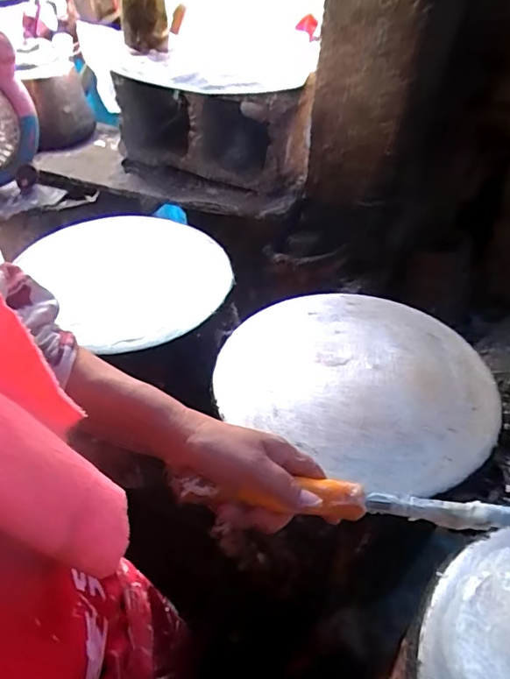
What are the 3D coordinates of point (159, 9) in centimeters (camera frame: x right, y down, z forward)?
(-18.1, -62.1, 99.9)

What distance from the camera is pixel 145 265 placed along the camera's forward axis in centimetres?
97.2

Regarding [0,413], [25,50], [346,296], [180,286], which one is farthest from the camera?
[25,50]

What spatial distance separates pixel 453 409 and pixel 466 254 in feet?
1.84

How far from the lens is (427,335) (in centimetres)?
76.7

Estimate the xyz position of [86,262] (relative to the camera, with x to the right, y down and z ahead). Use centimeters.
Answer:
(-33.2, -15.0, 99.7)

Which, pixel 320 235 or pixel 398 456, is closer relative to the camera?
pixel 398 456

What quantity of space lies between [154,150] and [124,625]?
947 millimetres

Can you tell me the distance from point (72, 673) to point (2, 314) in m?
0.21

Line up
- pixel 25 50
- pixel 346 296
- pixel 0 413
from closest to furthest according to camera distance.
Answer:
pixel 0 413
pixel 346 296
pixel 25 50

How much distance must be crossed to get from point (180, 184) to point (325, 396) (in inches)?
25.60

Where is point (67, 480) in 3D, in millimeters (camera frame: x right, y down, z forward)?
(-96, 72, 250)

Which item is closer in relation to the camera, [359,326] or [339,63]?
[359,326]

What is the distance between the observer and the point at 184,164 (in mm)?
1100

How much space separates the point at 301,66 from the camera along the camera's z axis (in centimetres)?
104.8

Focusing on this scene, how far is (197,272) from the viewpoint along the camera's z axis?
94.4cm

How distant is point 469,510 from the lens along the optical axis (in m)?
0.41

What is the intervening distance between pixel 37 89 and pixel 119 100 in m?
0.19

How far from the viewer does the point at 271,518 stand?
0.38m

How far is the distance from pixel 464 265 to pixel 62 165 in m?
0.90

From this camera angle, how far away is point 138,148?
1.11 metres

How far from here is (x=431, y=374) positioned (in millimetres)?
701

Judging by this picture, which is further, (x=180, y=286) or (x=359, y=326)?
(x=180, y=286)
